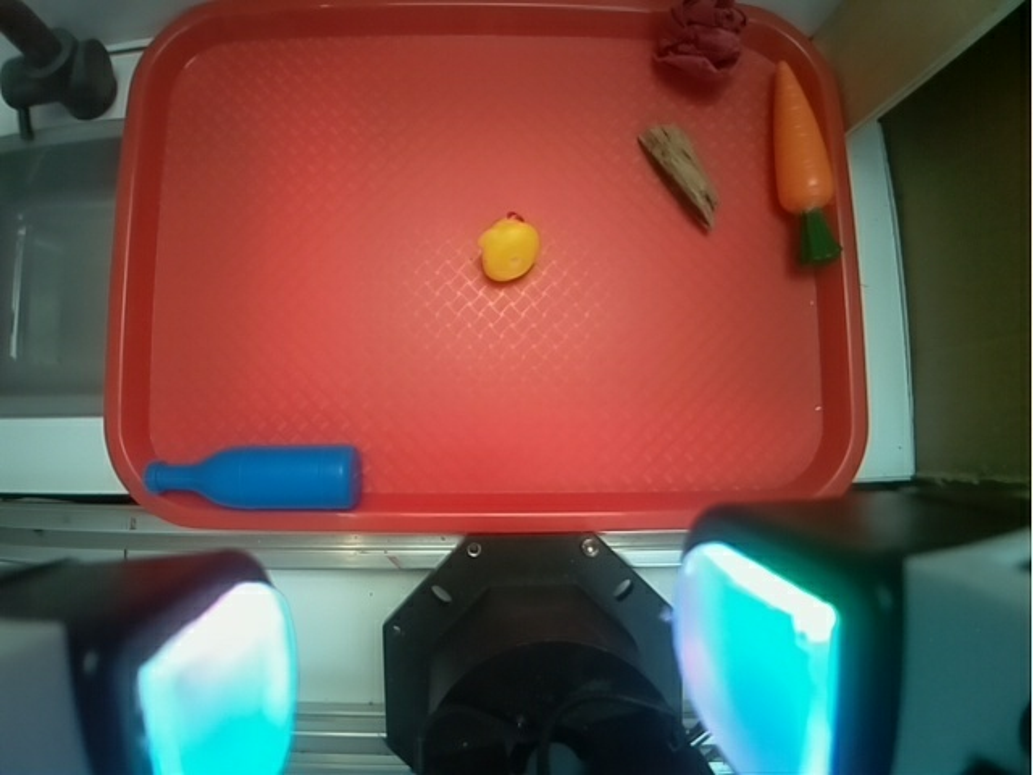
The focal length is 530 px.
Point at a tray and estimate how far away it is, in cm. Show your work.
Location: (323, 244)
Edges: (113, 267), (856, 267)
Size in pixels = 856 - 113 = 743 px
Real size: about 40.7 cm
Depth = focal length * real size / size in pixels = 530 * 40.7 / 743 = 29.0 cm
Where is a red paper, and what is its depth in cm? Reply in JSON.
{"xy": [699, 36], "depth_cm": 27.2}
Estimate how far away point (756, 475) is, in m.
0.291
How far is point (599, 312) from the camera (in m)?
0.294
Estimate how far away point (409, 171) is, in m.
0.296
